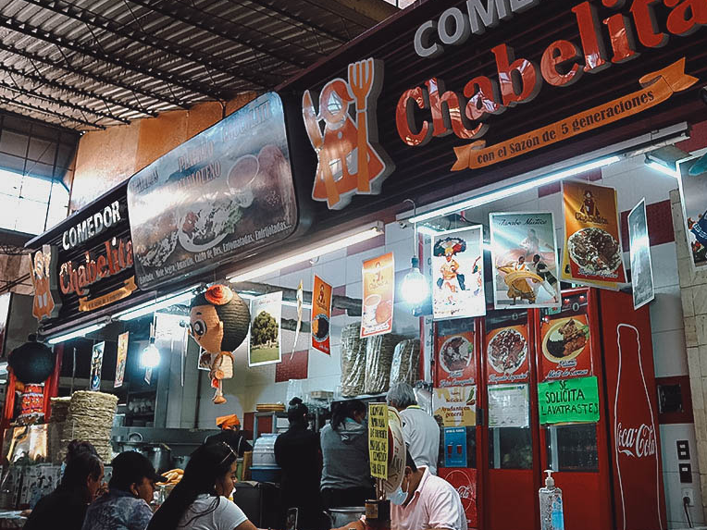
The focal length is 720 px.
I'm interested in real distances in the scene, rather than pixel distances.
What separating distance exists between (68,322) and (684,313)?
7498 mm

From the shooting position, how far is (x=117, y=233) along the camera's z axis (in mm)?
8574

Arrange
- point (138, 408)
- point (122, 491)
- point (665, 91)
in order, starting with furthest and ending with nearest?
point (138, 408)
point (122, 491)
point (665, 91)

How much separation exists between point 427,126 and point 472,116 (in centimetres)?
38

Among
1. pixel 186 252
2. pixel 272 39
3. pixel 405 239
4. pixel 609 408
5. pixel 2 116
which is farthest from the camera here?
pixel 2 116

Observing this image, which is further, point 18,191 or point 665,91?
point 18,191

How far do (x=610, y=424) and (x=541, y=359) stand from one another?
0.78 m

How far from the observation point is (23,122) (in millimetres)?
19051

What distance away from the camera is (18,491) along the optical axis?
23.9ft

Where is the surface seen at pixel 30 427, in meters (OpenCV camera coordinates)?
(-3.23, 1.63, 7.48)

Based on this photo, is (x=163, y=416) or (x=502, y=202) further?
(x=163, y=416)

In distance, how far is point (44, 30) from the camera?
10.9 meters

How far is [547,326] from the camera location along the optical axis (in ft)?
19.9

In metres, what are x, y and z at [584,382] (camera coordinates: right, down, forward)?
(1.82, 0.92, 5.67)

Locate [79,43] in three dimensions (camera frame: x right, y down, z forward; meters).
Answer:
(-4.15, -3.36, 11.06)

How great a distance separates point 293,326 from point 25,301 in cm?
492

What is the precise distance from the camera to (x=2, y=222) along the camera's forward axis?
18852 millimetres

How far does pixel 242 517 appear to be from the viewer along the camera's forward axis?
357cm

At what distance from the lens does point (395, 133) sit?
4.88 m

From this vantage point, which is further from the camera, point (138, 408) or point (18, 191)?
point (18, 191)

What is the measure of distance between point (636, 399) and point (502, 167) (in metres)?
2.61

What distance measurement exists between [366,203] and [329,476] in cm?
290

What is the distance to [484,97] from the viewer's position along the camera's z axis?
13.7 ft
